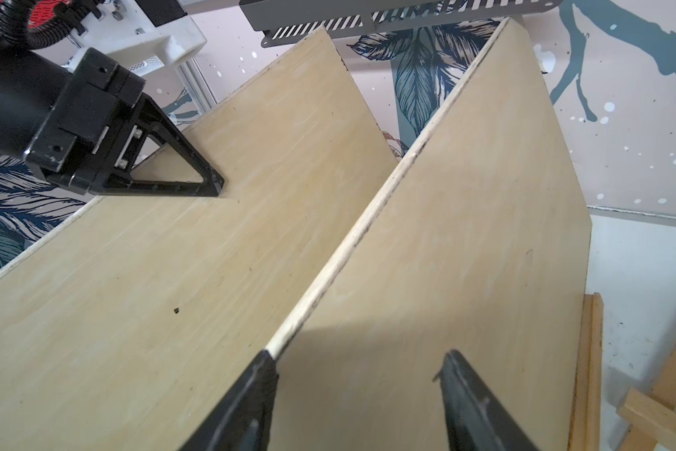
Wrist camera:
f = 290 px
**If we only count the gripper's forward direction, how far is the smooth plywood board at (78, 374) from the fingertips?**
~5.9cm

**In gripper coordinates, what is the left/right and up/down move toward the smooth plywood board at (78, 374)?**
left 18.3cm; down 9.4cm

